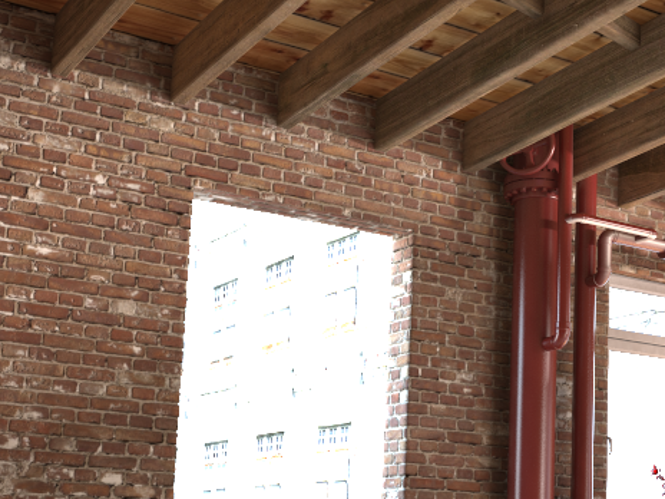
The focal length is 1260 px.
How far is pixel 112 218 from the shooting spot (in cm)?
614

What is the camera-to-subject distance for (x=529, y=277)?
6975mm

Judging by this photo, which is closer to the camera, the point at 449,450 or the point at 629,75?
the point at 629,75

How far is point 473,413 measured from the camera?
273 inches

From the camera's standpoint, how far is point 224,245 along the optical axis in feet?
120

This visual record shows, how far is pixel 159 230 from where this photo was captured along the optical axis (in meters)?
6.25

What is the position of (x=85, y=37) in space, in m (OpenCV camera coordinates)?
(-1.08, -0.92, 5.76)

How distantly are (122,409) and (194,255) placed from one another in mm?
32553

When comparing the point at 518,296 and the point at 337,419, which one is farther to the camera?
the point at 337,419

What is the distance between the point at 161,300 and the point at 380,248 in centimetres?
2253

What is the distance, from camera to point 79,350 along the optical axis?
594 cm

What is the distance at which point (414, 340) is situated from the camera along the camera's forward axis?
684 cm

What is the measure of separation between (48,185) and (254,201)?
109cm

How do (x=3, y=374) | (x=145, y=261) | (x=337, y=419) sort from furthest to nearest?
1. (x=337, y=419)
2. (x=145, y=261)
3. (x=3, y=374)

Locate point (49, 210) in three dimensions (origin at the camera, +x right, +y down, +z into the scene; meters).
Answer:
(-1.30, -0.17, 6.00)

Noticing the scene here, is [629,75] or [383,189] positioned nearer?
[629,75]

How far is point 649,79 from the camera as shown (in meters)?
5.97

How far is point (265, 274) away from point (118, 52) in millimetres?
27496

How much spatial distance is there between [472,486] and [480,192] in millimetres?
1677

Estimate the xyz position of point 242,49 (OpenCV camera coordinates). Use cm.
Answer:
(-40, -89, 581)

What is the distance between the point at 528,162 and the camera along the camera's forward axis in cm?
703

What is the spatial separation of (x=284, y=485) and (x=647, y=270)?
24043mm

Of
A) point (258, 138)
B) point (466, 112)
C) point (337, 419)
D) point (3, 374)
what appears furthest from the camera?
point (337, 419)
